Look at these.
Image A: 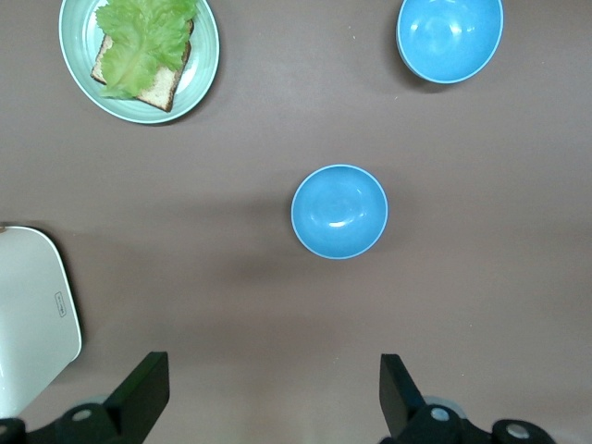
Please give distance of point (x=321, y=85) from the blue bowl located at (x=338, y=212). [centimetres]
18 cm.
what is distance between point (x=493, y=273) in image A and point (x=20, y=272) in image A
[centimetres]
69 cm.
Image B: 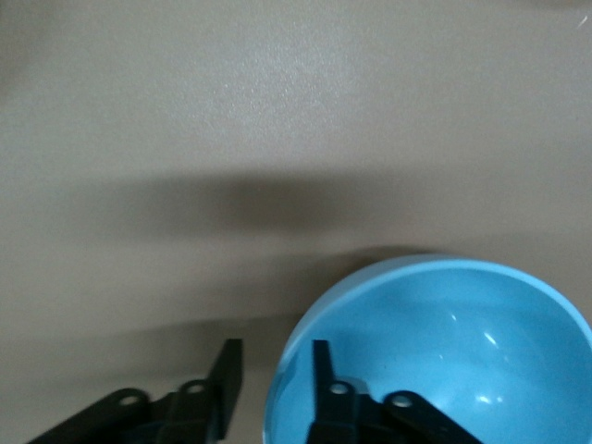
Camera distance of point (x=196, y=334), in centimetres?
18 cm.
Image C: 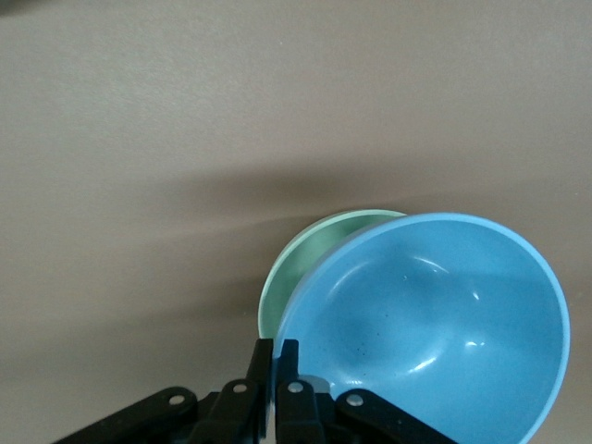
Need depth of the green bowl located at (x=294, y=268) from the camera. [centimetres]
23 cm.
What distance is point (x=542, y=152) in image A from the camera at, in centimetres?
53 cm.
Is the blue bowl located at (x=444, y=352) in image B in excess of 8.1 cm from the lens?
Yes.
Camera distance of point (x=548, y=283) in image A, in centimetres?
59 cm.
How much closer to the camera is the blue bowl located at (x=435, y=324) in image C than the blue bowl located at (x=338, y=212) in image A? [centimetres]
33 cm.
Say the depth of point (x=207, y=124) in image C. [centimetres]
23 cm.
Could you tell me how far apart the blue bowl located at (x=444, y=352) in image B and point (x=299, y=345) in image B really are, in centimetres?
9 cm.
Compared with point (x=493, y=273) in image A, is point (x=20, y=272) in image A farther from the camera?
No.
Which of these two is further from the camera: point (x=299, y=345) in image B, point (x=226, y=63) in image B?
Point (x=226, y=63) in image B.
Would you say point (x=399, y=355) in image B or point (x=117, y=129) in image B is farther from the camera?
Point (x=399, y=355) in image B.
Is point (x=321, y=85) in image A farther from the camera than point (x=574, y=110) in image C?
Yes.
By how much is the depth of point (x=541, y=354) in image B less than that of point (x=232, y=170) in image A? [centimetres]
37 cm.
